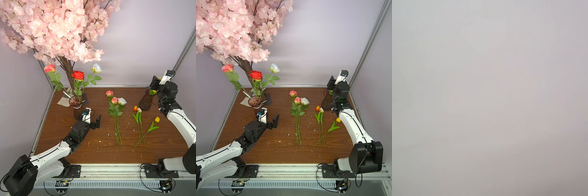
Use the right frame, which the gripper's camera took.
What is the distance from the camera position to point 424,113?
0.407 metres

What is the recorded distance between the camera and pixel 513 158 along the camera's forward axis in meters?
0.423

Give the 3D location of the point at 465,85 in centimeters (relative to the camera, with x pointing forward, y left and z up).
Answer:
(39.0, 3.3, 1.6)

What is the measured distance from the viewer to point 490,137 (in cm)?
41.4

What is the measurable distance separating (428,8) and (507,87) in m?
0.147

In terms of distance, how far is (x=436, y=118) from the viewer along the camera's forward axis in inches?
16.08

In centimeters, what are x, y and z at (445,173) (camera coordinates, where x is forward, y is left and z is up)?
(43.8, 7.6, -12.9)

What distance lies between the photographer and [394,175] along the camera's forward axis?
1.450 ft

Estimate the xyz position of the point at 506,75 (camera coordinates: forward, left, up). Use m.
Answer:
(0.383, -0.030, 0.031)

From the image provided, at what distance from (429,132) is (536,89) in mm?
189

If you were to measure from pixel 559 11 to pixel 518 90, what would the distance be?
125mm

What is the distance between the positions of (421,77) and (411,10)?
0.084 metres

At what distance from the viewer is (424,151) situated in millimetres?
426

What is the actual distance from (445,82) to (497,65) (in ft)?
0.269

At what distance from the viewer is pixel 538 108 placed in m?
0.396

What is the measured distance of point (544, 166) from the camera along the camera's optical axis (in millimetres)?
425

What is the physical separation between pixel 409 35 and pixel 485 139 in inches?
7.17

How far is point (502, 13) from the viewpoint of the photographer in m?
0.356
